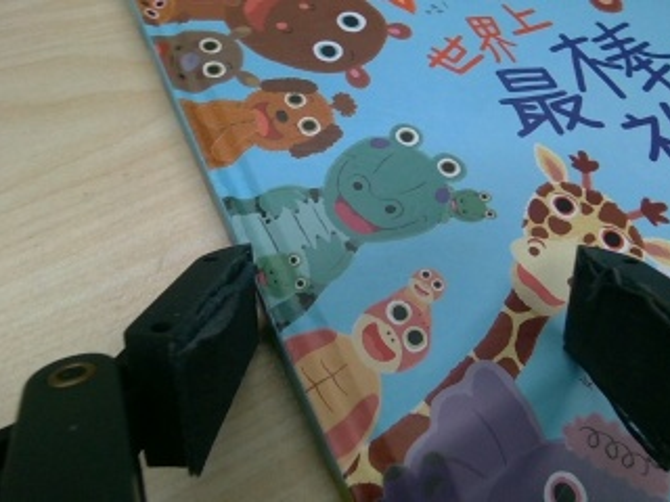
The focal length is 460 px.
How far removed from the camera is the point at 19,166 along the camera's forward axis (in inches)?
4.98

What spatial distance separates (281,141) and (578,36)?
0.369 ft

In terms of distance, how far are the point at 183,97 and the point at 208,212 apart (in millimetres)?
33

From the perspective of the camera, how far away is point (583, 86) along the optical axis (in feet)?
0.444

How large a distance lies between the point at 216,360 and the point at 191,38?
10.0 centimetres

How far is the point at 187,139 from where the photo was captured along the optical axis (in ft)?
0.410

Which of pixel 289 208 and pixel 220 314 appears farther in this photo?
pixel 289 208

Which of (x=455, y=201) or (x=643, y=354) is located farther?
(x=455, y=201)

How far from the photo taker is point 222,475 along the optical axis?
0.098 meters

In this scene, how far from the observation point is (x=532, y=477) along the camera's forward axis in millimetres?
81

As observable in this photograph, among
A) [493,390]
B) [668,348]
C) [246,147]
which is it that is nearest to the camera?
[668,348]

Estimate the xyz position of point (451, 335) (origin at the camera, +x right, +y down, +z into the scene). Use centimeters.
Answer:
(2.4, 1.7, 9.2)

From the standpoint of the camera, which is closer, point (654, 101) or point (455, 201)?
point (455, 201)

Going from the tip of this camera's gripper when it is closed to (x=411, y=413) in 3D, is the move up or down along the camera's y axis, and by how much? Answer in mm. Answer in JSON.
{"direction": "down", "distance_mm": 23}

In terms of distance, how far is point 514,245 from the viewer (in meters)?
0.101

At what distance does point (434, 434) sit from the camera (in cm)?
8.3

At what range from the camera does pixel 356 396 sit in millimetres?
86

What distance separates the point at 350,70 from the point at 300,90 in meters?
0.017

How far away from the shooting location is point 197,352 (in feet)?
0.221

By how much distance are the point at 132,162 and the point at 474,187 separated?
92 mm

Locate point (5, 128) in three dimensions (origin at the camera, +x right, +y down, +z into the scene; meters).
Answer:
(-0.090, -0.034, 0.132)

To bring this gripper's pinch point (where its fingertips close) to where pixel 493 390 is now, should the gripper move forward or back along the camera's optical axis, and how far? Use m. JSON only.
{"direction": "back", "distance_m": 0.025}

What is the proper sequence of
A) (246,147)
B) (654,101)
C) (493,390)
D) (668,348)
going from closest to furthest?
(668,348), (493,390), (246,147), (654,101)

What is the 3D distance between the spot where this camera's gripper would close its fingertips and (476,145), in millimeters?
41

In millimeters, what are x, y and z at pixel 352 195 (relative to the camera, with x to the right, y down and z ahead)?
(4, -13, 106)

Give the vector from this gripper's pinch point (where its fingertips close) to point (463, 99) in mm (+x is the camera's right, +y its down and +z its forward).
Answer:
(18, -51, 15)

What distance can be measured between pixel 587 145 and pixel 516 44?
44mm
